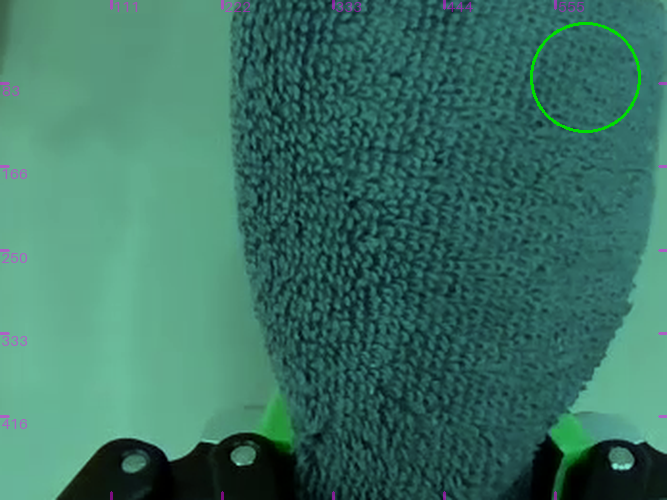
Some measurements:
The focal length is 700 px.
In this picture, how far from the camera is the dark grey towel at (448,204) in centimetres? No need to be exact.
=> 9 centimetres
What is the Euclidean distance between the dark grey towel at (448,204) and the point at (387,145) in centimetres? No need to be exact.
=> 1 centimetre
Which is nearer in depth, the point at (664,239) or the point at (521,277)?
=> the point at (521,277)
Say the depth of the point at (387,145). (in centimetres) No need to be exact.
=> 9 centimetres
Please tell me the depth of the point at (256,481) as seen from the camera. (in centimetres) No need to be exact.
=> 10 centimetres
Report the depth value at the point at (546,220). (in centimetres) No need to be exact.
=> 9 centimetres
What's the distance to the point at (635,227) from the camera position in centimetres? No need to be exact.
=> 10 centimetres
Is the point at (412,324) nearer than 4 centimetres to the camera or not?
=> no
